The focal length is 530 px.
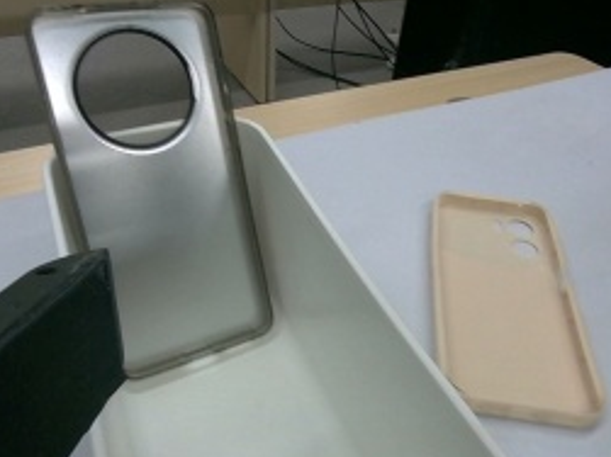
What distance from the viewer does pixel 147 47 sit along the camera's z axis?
2203 mm

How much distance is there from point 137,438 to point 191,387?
3.2cm

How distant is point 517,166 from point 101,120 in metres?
1.60

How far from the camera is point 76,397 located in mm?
78

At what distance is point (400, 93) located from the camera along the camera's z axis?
556 mm

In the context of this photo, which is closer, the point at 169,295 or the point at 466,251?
the point at 169,295

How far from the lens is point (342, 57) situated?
214.6 centimetres

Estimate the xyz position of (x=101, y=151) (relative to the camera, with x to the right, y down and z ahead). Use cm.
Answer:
(-8.9, -3.4, 23.6)

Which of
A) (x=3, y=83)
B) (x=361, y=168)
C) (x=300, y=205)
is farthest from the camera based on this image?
(x=3, y=83)

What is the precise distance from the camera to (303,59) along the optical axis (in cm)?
211.3

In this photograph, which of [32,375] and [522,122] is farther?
[522,122]

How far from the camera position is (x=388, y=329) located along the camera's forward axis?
17.6 cm

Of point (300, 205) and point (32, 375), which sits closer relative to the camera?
point (32, 375)

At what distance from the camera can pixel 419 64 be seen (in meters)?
1.60

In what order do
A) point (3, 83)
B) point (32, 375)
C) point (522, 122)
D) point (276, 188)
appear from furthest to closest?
point (3, 83) > point (522, 122) > point (276, 188) > point (32, 375)

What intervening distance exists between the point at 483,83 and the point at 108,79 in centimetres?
170.9

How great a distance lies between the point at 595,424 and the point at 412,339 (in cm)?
15.0

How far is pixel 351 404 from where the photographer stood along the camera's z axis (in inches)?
8.61

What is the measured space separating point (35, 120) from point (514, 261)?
1785 millimetres

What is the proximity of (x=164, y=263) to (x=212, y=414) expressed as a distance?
0.07 m

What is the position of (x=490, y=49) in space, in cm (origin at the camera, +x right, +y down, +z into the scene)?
(52.0, -50.2, 145.3)

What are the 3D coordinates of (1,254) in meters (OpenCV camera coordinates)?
(-0.179, 0.015, 0.321)

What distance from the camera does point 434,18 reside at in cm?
149.3
